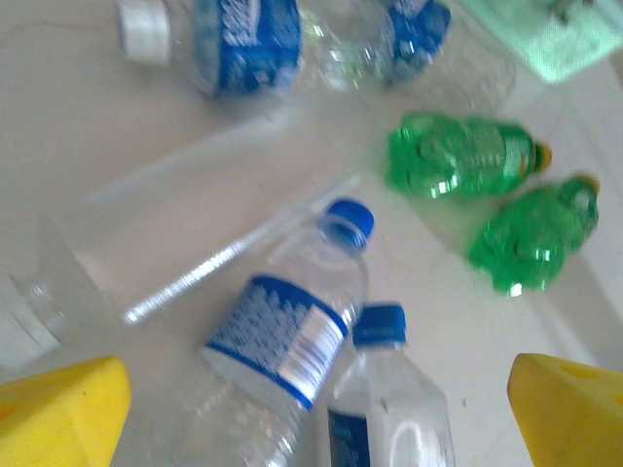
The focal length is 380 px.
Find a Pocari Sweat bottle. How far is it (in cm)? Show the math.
Location: (243, 377)
Edge pixels: (227, 320), (328, 369)
Size in pixels = √((328 − 227)² + (369 − 320)²) = 112 px
Physical size ≈ 4.9 cm
Distance from the camera = focal length × physical size ÷ size in pixels = 380 × 4.9 ÷ 112 = 16.6 cm
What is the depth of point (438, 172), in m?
0.250
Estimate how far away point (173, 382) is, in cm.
18.6
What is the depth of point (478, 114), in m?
0.300
